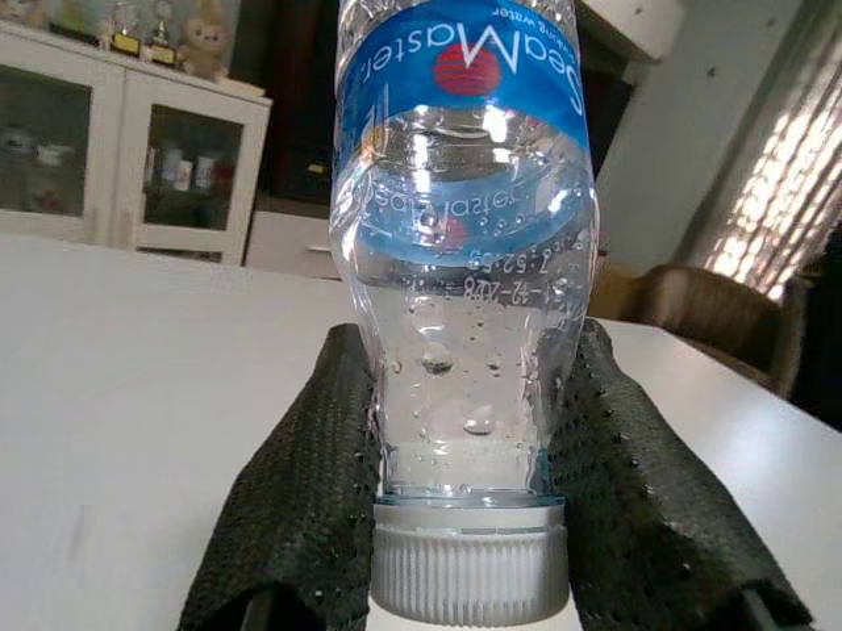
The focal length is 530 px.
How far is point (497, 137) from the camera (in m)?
0.088
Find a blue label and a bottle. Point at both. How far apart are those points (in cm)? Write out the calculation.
Blue label: at (445, 53), depth ≈ 9.0 cm
Bottle: at (463, 216), depth ≈ 8.7 cm
Gap across the image ≈ 2.8 cm
Depth gap = 9.0 - 8.7 = 0.3 cm
Distance = sqrt(gap across the image^2 + depth gap^2) = sqrt(2.8^2 + 0.3^2) = 2.8 cm
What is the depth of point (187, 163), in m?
1.279
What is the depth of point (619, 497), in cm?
6.2
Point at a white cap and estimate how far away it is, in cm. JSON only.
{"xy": [451, 565], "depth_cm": 6.6}
